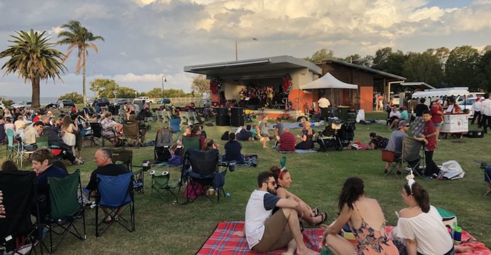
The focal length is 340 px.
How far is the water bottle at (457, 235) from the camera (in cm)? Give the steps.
Endpoints: (457, 226), (457, 243)
Physical size ≈ 18.1 cm
Size in pixels = 243 - 226 = 17 px
Depth = focal length · physical size / size in pixels = 340 · 18.1 / 17 = 362.0 cm
